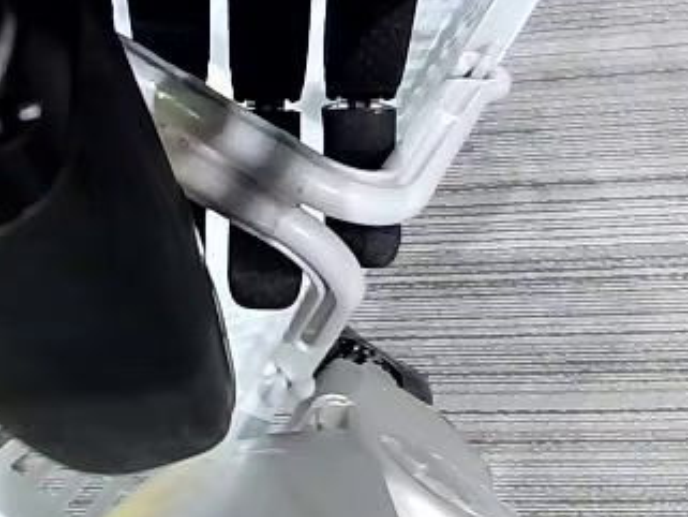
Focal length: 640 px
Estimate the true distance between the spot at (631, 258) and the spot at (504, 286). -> About 11 cm
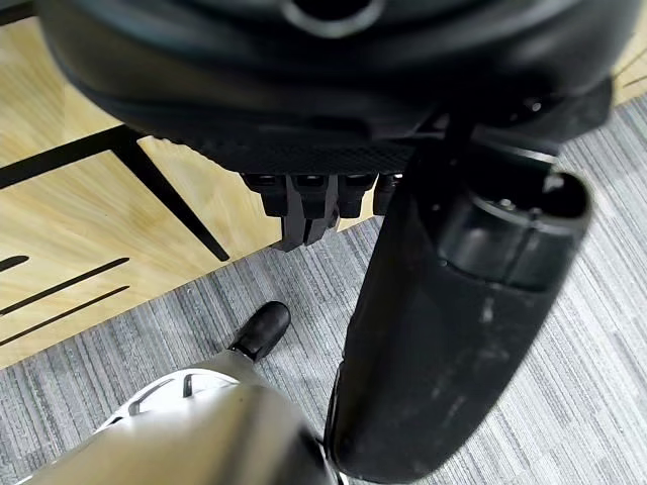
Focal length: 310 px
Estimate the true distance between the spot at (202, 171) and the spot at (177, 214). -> About 7 cm
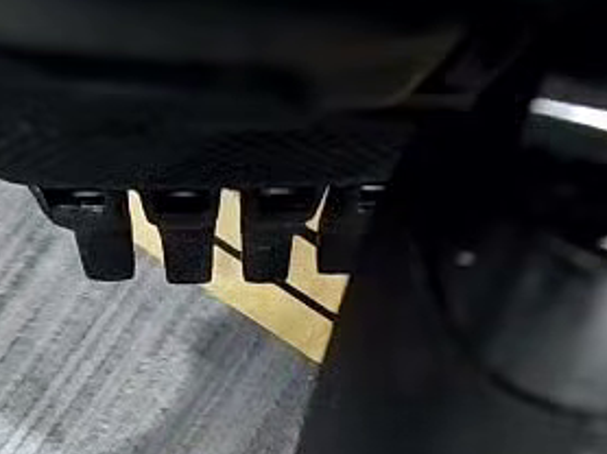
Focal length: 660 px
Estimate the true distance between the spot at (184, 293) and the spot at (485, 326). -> About 58 cm
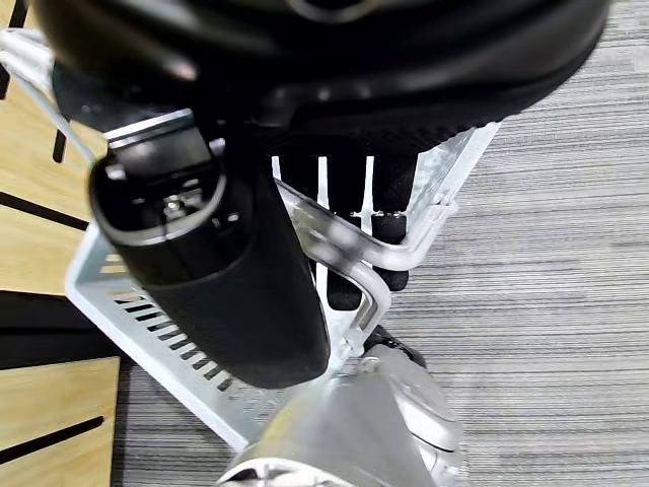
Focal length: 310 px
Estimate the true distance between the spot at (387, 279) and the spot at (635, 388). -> About 69 cm
